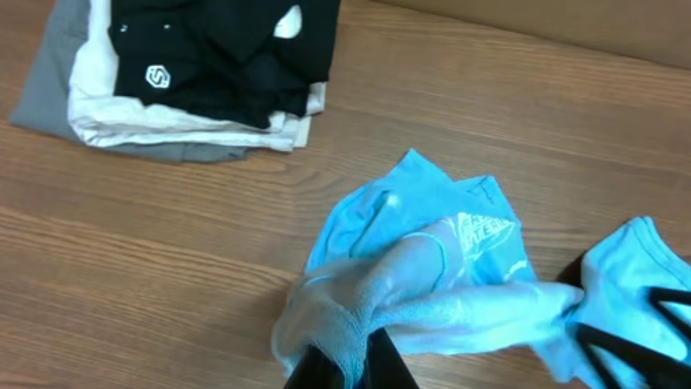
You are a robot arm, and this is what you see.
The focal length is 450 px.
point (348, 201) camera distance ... 20.7 in
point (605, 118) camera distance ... 22.7 in
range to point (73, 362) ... 18.8 in
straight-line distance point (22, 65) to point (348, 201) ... 17.4 in
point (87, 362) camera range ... 18.9 in
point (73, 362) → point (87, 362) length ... 0.6 in
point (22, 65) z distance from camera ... 21.9 in
